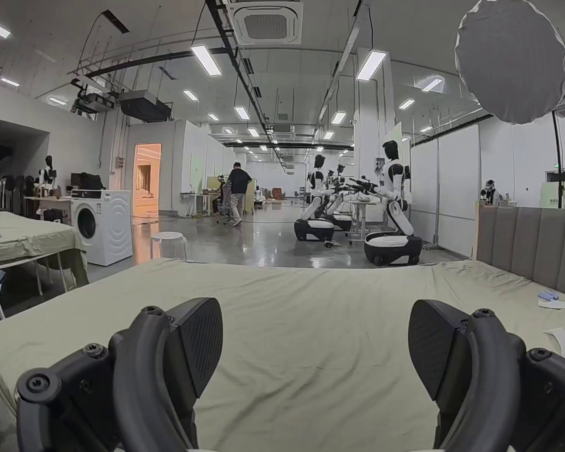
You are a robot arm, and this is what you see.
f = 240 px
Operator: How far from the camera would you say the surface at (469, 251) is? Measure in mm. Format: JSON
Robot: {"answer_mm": 2429}
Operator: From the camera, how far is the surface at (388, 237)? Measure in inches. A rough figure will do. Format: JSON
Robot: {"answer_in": 106}
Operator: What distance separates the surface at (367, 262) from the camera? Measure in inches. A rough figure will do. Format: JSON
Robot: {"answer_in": 116}
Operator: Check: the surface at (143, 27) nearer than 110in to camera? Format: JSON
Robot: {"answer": false}
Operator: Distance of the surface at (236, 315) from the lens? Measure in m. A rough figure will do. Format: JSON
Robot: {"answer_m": 0.73}
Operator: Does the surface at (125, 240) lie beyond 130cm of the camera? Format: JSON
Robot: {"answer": true}
